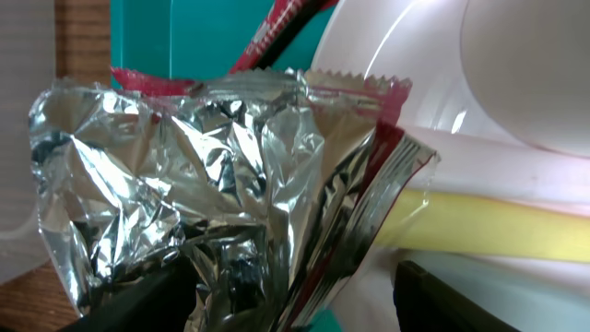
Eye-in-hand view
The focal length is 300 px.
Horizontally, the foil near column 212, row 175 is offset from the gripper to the left.
